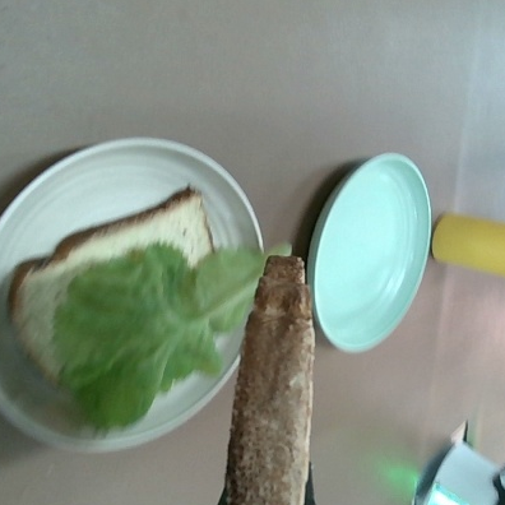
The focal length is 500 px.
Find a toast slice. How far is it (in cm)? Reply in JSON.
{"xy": [176, 222], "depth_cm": 32.6}
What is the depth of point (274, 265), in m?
0.15
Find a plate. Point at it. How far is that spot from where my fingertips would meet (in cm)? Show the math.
Where the fingertips would meet: at (272, 490), depth: about 16.4 cm
Plate: at (371, 231), depth: about 51.8 cm
Forward = object depth - fingertip depth = 51.8 - 16.4 = 35.4 cm
Right of the fingertips: about 8.2 cm
Down from the fingertips: about -13.8 cm
Distance = sqrt(forward^2 + right^2 + down^2) = sqrt(35.4^2 + 8.2^2 + (-13.8)^2) = 38.9 cm
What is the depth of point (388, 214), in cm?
53.0
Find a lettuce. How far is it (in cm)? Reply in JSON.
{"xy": [139, 318], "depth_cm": 30.7}
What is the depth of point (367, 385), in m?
0.61
